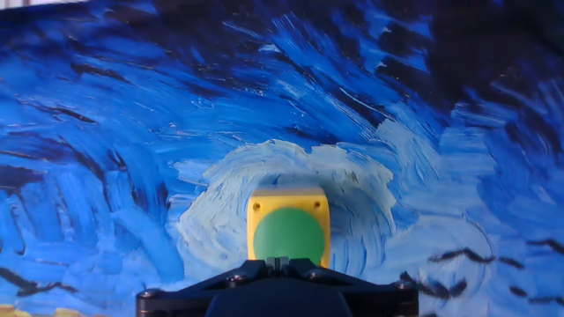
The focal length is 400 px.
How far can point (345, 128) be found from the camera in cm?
40.5

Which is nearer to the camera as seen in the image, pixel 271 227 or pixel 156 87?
pixel 271 227

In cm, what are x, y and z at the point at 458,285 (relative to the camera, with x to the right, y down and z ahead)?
(18.3, 13.7, 42.0)

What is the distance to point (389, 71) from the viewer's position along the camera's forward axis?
0.405 meters

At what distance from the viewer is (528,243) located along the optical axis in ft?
1.367

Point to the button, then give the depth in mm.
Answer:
[289,233], 329 mm

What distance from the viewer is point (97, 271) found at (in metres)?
0.419

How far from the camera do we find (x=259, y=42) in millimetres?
402

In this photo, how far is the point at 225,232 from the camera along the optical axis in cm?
41.7

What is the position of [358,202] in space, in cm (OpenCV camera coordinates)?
(7.7, 4.9, 41.5)

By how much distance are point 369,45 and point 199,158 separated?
209 millimetres

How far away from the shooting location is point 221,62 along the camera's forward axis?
40.4 centimetres

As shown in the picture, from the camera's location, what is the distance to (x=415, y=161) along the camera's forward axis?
411 millimetres

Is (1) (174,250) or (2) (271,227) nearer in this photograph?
(2) (271,227)

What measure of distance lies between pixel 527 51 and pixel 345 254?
0.907ft

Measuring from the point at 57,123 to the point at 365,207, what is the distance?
32.8 cm

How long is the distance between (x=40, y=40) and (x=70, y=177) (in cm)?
14.1
